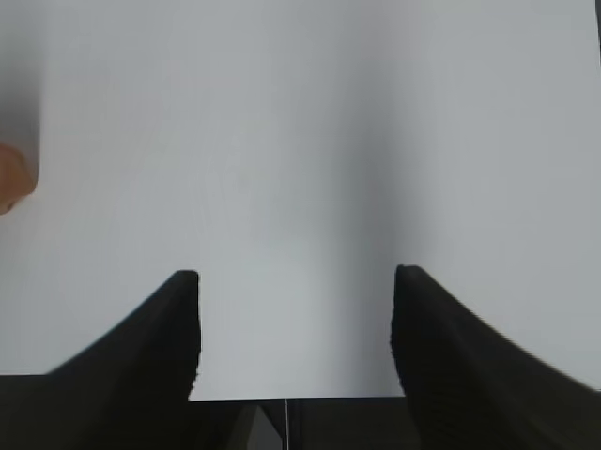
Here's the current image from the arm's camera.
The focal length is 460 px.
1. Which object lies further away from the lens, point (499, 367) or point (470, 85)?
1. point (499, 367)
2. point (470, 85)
2. point (470, 85)
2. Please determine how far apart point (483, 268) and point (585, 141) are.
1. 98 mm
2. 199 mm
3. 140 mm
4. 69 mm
3. 140 mm
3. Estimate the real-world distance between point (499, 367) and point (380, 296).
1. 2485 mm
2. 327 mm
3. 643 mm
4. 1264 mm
2. 327 mm
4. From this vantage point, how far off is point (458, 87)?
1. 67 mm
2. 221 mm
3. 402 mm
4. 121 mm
3. 402 mm
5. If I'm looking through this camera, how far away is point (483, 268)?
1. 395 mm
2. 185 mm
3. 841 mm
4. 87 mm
1. 395 mm
